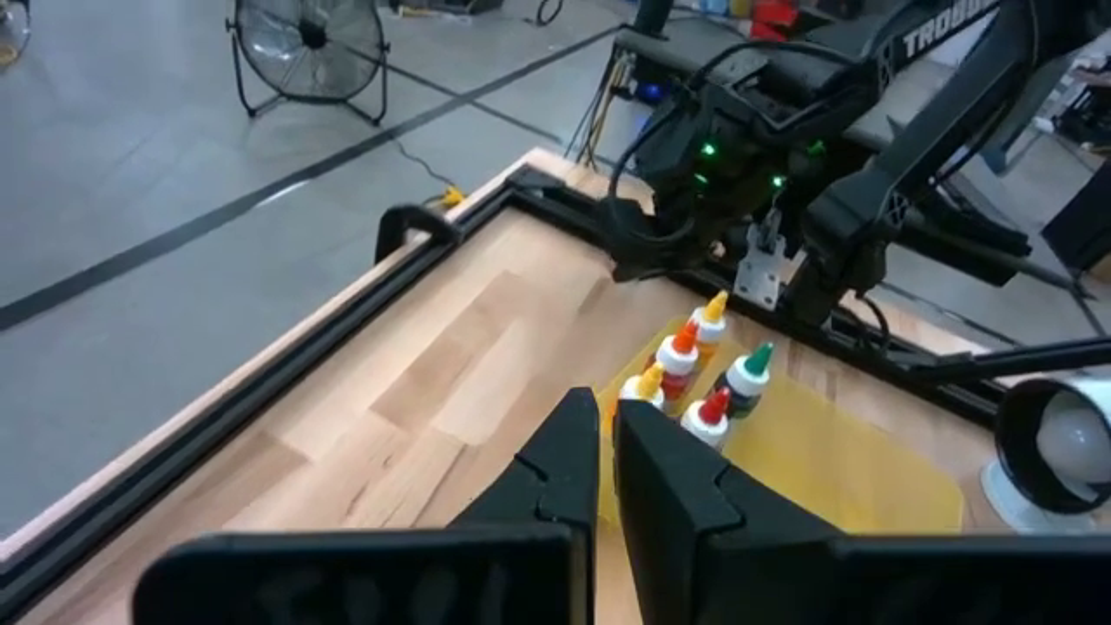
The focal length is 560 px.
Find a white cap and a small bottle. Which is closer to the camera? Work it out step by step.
White cap: at (677, 361), depth ≈ 39.7 cm
Small bottle: at (712, 419), depth ≈ 35.4 cm
Comparison: 35.4 < 39.7
Closer to the camera: small bottle
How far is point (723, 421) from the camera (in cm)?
36.1
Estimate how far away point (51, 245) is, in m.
1.564
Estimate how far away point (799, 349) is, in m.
0.618
